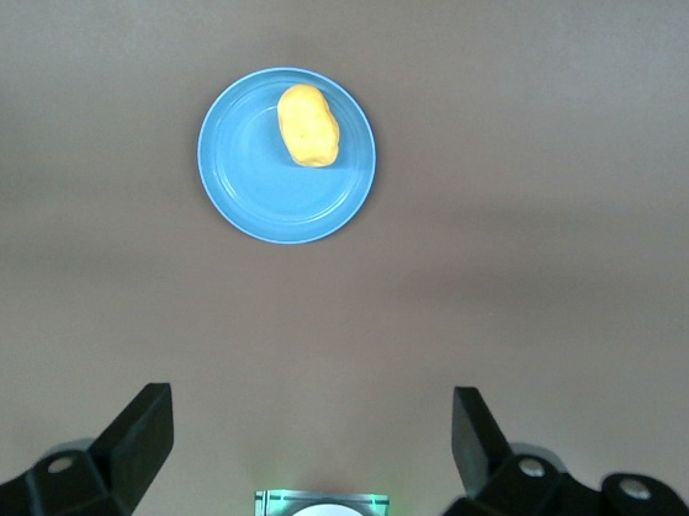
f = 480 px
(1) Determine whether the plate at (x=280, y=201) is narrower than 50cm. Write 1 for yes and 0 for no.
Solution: 1
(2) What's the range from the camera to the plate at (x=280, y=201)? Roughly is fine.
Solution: Roughly 56cm
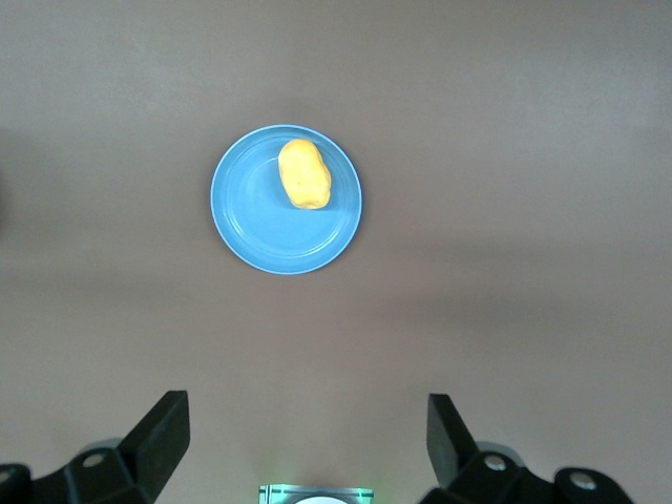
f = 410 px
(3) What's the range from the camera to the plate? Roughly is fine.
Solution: Roughly 56cm
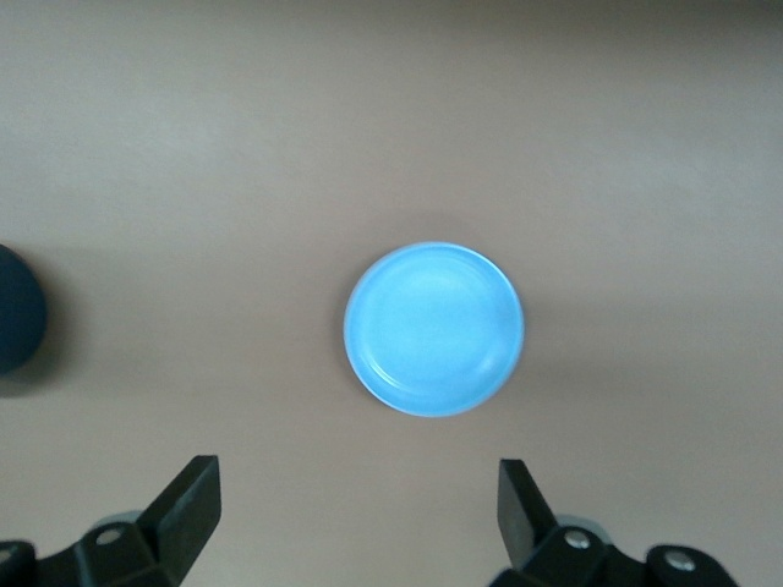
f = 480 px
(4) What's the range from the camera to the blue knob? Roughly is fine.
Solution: Roughly 50cm
